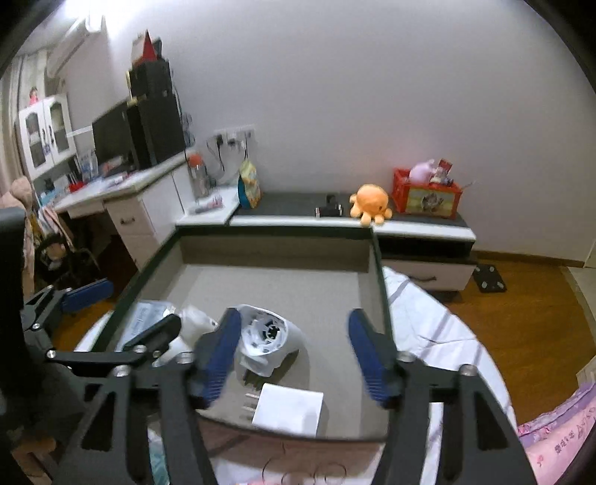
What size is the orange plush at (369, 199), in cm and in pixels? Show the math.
Real size ≈ 15.5 cm
Opposite edges: (367, 184), (372, 220)
Size in the image = √((372 - 367)² + (220 - 184)²) = 36 px
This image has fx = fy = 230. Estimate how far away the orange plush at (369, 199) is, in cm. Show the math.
Depth = focal length · real size / size in the image = 230 · 15.5 / 36 = 99.0 cm
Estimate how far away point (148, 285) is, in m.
0.250
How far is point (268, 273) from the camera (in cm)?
29.8
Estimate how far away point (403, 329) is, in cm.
21.3
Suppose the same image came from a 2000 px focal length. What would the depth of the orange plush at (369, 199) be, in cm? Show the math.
Depth = focal length · real size / size in the image = 2000 · 15.5 / 36 = 861.1 cm
